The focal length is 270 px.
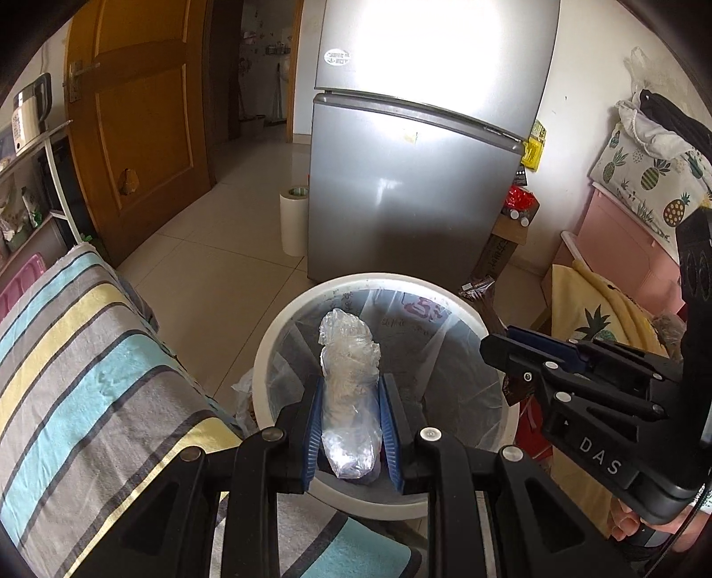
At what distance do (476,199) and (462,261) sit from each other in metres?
0.182

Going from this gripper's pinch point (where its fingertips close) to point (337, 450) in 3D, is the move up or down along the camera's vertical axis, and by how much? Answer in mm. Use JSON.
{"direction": "down", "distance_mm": 26}

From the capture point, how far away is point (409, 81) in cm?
39.8

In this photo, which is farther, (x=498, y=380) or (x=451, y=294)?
(x=451, y=294)

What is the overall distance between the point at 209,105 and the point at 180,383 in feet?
9.389

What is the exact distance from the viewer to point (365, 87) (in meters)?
0.435

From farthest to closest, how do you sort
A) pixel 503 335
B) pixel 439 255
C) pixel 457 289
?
pixel 457 289 > pixel 439 255 > pixel 503 335

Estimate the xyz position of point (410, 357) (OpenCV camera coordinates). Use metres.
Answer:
(0.077, 0.063, 0.358)

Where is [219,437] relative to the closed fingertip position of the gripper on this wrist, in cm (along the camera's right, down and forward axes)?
(-8.0, 4.1, 0.7)

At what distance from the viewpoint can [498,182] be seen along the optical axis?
19.34 inches

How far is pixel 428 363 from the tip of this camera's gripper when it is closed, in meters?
0.239

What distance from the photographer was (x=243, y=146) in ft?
6.674

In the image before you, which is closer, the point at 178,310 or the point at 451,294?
the point at 451,294

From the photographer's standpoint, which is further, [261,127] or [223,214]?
[261,127]

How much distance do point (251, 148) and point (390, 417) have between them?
2.563 metres

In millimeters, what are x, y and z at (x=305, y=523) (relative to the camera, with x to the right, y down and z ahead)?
(-25, 112, 111)

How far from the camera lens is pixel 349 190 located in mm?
625

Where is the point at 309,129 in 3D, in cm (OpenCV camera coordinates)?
(-39.2, -163.0, 203.6)

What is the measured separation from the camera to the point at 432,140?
474 mm

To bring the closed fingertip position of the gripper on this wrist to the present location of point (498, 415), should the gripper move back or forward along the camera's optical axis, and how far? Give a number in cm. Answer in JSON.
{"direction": "forward", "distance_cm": 8.9}

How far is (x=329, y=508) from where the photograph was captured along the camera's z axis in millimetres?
126

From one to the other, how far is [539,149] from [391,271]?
738 mm

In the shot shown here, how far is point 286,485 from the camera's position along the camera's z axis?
2.59 inches

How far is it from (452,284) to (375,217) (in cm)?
28.9

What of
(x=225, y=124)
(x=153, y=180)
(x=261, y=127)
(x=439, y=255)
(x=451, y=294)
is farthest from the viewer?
(x=261, y=127)

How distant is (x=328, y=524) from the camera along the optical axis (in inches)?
4.46

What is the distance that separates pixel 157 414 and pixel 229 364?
0.622 meters
